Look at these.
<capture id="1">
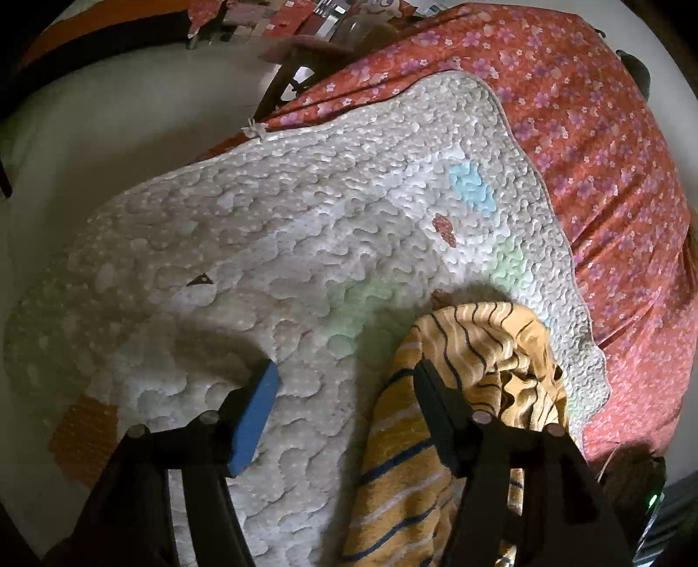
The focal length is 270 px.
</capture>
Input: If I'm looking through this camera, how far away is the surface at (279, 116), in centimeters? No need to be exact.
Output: Around 26 centimeters
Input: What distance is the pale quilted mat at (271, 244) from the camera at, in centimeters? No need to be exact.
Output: Around 16 centimeters
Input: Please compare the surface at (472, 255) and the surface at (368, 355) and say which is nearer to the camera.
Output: The surface at (368, 355)
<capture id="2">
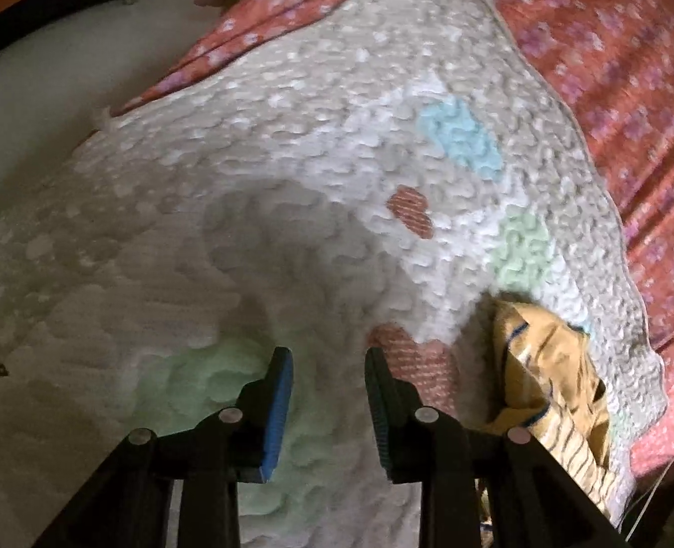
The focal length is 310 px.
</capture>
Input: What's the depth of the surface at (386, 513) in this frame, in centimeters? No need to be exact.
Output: Around 13 centimeters
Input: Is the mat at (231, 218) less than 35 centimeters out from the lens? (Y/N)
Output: Y
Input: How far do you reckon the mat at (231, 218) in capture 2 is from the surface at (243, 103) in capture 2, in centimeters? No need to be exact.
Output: Around 10 centimeters
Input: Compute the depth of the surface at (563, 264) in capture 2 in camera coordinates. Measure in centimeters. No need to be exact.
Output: Around 27 centimeters
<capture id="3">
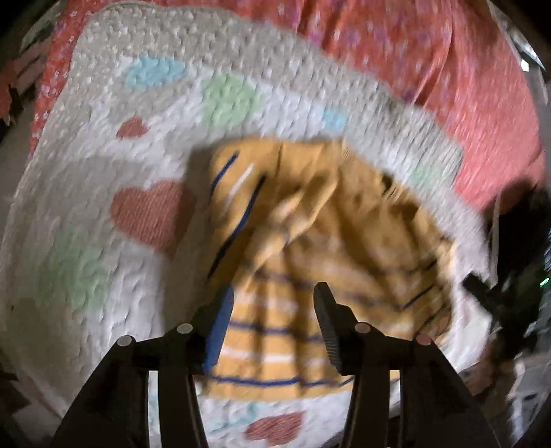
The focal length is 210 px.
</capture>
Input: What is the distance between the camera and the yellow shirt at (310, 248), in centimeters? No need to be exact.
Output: Around 20 centimeters
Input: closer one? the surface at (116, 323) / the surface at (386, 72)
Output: The surface at (116, 323)
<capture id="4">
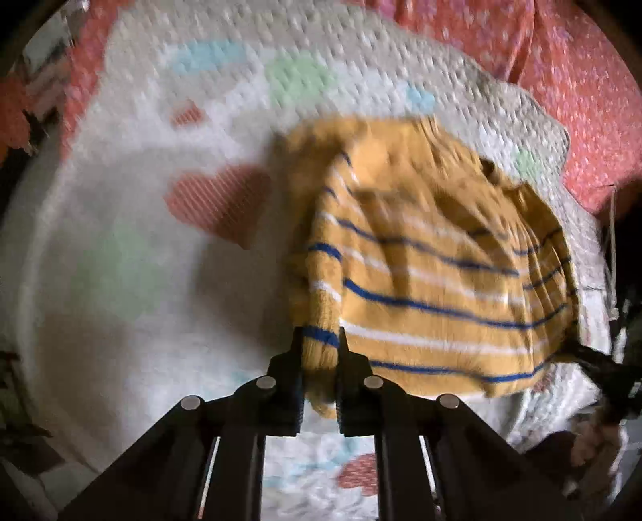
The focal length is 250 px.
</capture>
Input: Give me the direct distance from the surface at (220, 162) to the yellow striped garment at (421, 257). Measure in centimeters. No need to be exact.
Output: Around 19 centimeters
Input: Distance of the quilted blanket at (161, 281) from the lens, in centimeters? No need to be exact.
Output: Around 14 centimeters
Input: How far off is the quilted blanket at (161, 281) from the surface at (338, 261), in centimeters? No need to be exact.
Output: Around 12 centimeters
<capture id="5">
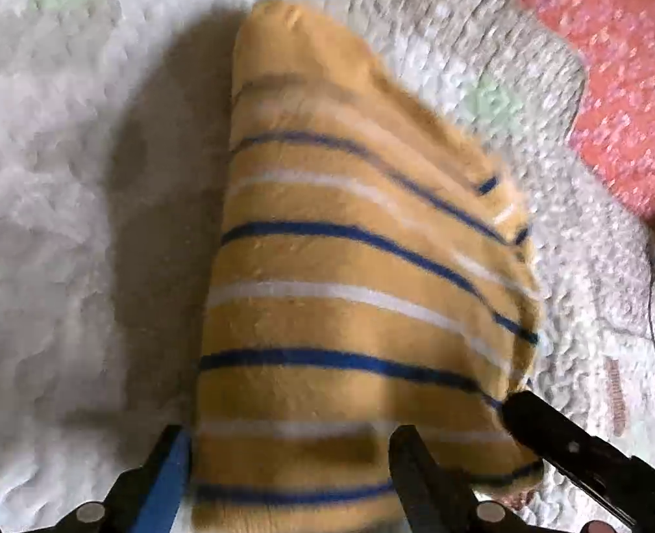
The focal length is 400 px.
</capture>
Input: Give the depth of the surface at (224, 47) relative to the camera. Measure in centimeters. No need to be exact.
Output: Around 25 centimeters
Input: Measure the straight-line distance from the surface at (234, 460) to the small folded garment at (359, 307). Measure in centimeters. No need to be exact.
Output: Around 6 centimeters
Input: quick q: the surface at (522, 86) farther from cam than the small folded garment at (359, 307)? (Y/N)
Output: Y
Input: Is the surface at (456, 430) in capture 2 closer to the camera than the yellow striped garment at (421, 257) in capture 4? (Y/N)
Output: Y
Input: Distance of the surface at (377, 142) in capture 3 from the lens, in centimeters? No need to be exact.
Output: Around 34 centimeters
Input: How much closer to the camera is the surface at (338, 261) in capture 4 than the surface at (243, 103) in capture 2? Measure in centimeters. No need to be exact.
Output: 6 centimeters
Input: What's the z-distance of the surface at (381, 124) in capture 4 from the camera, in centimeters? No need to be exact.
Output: Around 23 centimeters
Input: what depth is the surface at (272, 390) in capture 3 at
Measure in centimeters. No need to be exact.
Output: Around 14 centimeters
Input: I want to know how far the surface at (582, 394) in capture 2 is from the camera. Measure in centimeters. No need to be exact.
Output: Around 26 centimeters
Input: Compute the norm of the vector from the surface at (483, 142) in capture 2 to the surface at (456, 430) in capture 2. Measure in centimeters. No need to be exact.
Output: Around 27 centimeters
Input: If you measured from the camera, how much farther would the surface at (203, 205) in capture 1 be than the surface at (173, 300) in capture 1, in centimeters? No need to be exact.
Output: Around 4 centimeters
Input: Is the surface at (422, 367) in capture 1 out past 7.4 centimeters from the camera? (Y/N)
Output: Y
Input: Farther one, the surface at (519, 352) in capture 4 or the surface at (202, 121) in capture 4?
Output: The surface at (202, 121) in capture 4
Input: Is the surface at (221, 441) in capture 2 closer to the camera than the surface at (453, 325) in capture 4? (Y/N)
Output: Y
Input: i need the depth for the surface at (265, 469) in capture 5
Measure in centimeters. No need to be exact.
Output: Around 11 centimeters
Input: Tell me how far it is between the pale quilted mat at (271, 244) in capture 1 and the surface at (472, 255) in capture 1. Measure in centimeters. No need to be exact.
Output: Around 28 centimeters
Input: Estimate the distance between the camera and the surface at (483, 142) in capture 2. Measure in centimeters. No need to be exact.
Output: Around 25 centimeters
